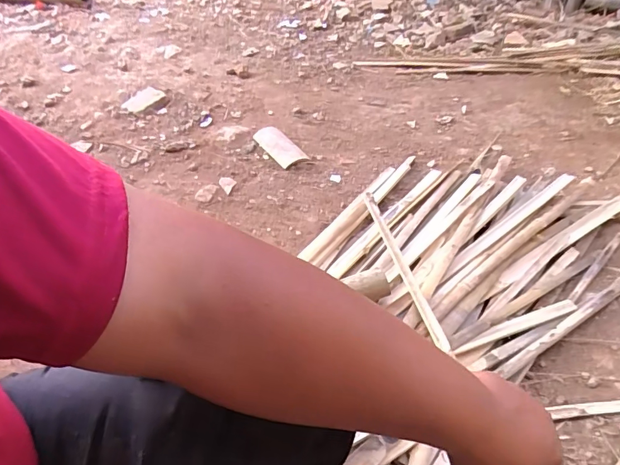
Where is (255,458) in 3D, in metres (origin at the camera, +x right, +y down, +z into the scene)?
(-0.040, 0.165, 0.315)

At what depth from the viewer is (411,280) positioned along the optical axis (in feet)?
2.774

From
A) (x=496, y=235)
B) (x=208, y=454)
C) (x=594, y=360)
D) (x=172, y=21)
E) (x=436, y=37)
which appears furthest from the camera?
(x=172, y=21)

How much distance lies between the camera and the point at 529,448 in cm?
32.8

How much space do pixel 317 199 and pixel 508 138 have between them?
2.024 ft

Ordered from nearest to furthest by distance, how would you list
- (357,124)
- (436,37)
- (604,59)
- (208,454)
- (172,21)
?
(208,454), (357,124), (604,59), (436,37), (172,21)

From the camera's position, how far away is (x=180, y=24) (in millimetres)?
2042

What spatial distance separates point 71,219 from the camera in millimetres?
200

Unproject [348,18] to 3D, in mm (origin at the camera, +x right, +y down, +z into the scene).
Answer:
(163, -933, 2030)

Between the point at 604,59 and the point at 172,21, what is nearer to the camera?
the point at 604,59

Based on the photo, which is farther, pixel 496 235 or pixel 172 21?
pixel 172 21

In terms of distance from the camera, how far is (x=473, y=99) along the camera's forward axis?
1.532m

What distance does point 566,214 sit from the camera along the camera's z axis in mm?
1040

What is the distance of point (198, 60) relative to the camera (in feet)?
5.863

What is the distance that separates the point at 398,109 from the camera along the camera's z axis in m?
1.483

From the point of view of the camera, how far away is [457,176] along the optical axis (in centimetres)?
111.4

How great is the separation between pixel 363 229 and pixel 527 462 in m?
0.703

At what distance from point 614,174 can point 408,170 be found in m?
0.549

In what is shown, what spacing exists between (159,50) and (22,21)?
0.814 meters

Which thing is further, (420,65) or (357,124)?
(420,65)

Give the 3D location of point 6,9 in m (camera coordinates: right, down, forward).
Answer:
(-1.504, -1.103, 2.205)

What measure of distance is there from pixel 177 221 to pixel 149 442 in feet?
0.569

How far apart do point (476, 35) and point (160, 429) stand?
190.2 centimetres
